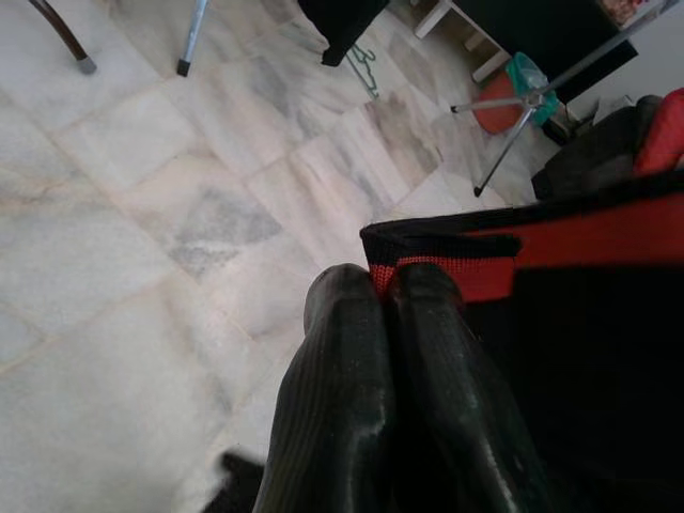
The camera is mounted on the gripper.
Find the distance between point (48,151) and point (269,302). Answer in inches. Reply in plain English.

Point (269,302) lies at a distance from point (48,151) of about 18.0 in.

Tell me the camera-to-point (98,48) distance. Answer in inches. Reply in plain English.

The range from the camera to point (98,48) is 33.2 in.

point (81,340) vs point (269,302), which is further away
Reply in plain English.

As for point (81,340) and point (269,302), the farther away is point (269,302).

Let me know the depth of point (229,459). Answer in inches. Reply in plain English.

Seen from the camera, point (229,459) lies at a depth of 27.0 in.

